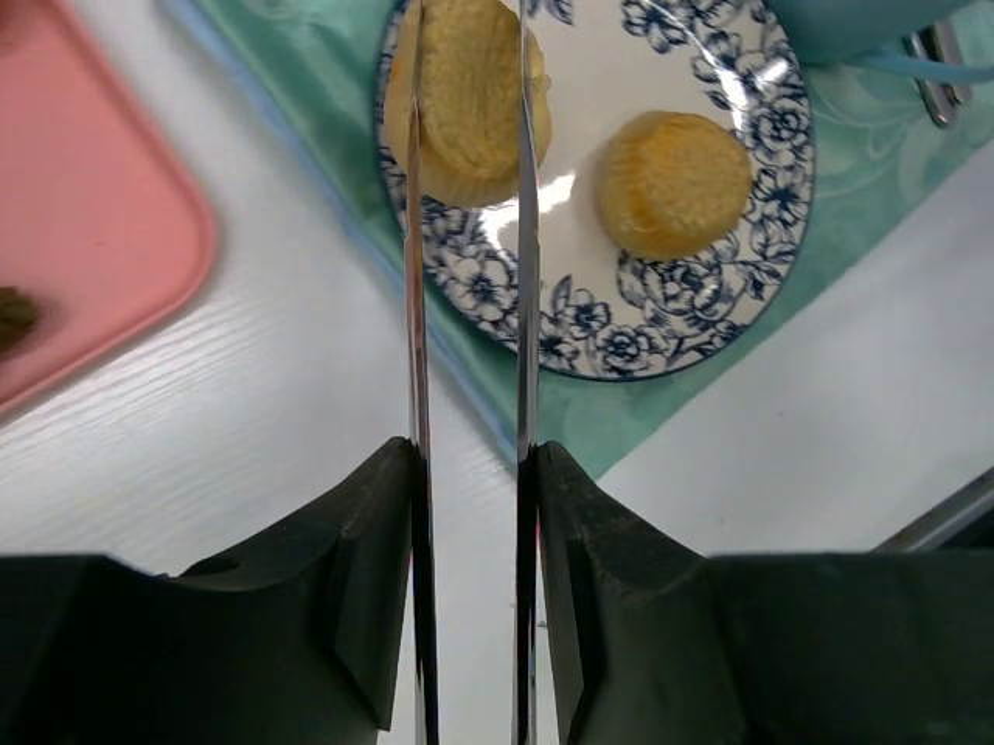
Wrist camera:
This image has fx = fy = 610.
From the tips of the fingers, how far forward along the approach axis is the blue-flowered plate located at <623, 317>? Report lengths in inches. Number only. 4.8
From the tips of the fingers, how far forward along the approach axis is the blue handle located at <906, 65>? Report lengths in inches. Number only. 8.9
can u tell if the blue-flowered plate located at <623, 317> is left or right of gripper right
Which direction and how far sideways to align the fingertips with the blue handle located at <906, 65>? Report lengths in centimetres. right 20.7
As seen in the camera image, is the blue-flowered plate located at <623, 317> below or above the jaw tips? above
